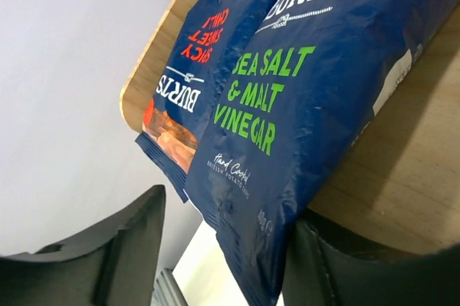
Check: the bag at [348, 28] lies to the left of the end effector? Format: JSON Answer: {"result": false}
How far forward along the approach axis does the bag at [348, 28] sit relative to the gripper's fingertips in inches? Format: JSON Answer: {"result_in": 0.6}
